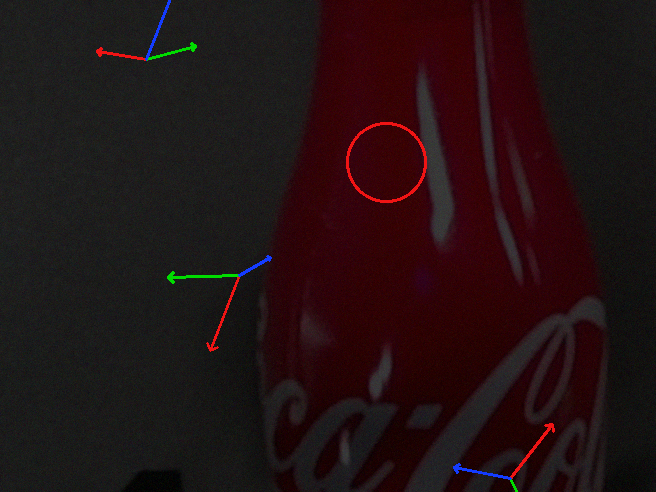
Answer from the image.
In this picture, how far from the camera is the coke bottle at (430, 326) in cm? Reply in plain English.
The coke bottle at (430, 326) sits about 10.9 centimeters away.
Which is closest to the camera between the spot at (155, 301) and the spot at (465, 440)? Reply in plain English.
The spot at (465, 440) sits closer.
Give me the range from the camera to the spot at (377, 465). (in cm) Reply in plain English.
Roughly 11.3 centimeters from the viewpoint.
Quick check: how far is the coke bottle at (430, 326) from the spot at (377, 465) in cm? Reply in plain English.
The distance is about 1.9 centimeters.
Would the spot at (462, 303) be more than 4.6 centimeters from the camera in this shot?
Yes
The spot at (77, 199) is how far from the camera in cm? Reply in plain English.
Depth: 16.1 centimeters.
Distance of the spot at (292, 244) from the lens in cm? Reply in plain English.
The spot at (292, 244) sits about 12.1 centimeters away.
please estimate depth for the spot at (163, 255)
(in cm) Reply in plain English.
That's 16.2 centimeters.
